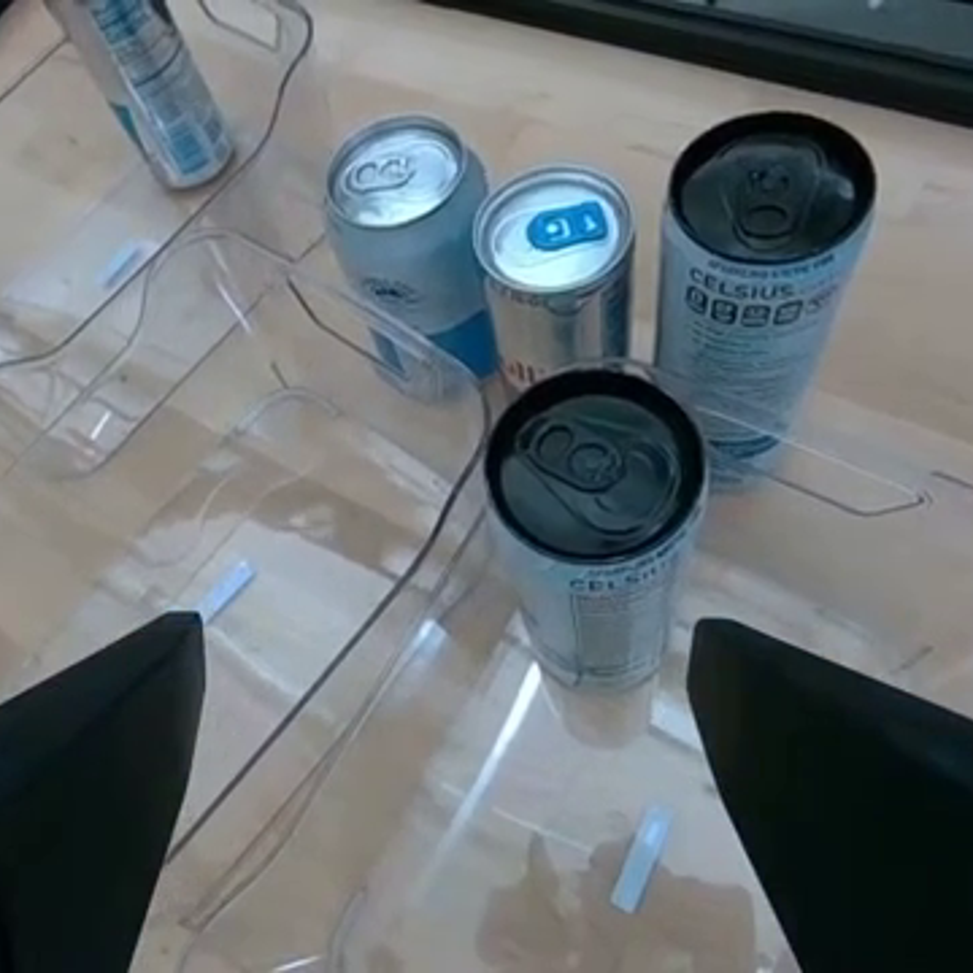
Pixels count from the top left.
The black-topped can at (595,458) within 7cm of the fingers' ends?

nope

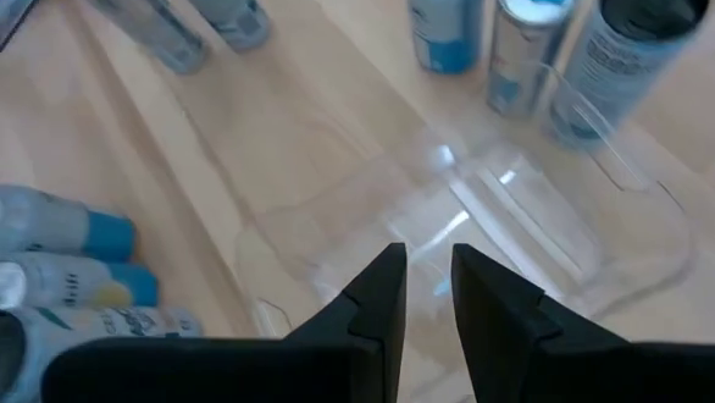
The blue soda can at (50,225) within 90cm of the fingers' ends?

yep

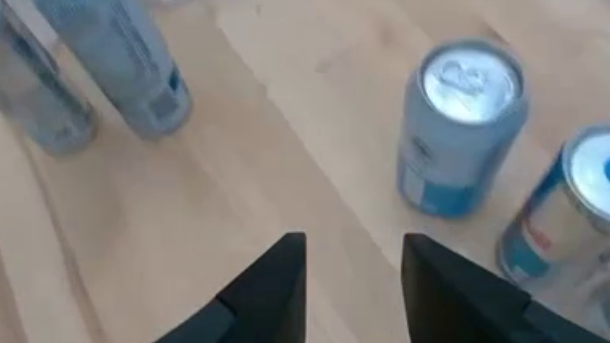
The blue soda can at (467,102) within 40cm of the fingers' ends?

yep

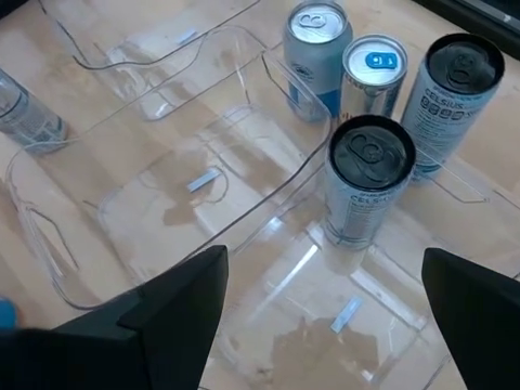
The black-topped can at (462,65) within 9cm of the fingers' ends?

nope

